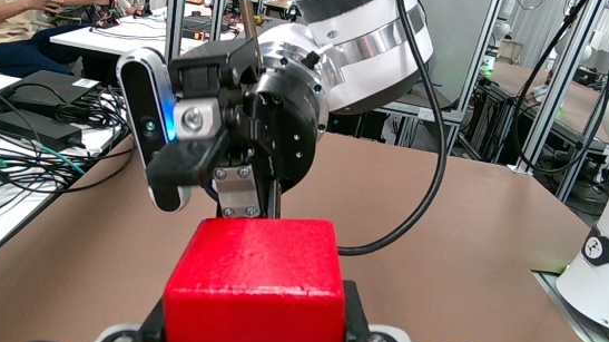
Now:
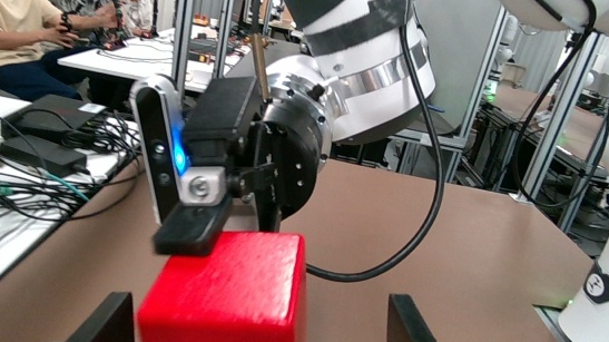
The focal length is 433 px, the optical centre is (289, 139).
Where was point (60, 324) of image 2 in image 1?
[61, 293]
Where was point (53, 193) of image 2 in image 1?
[48, 166]
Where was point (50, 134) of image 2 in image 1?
[43, 108]
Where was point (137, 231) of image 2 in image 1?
[134, 202]
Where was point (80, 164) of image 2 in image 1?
[75, 138]
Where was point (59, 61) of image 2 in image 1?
[51, 39]
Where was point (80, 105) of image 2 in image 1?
[74, 80]
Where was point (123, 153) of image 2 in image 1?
[118, 127]
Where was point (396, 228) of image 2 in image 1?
[395, 199]
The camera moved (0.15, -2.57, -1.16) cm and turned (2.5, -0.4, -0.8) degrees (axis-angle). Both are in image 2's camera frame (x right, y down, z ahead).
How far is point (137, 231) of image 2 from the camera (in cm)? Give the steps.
Match in image 1: (134, 202)
Lens distortion: small
With the camera's turn undone = (134, 202) rotated by (-2.5, 0.4, 0.8) degrees = (135, 219)
Shift in y = 219 - 231 = -12 px
Pixels from centre = 219 - 139 = 80 px
Depth = (focal length · move down - pixels from centre · move ahead) / shift = (433 · (-2.57) - 80 · (-1.16)) / (-12) = (-1112.81 - (-92.8)) / (-12) = -1020.01 / (-12) = 85.0 cm
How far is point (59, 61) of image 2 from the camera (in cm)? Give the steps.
Match in image 1: (51, 39)
Lens distortion: small
With the camera's turn undone = (51, 39) rotated by (-2.5, 0.4, 0.8) degrees = (58, 56)
Shift in y = 56 - 61 = -5 px, too small to triangulate
Estimated depth ≈ 212.4 cm
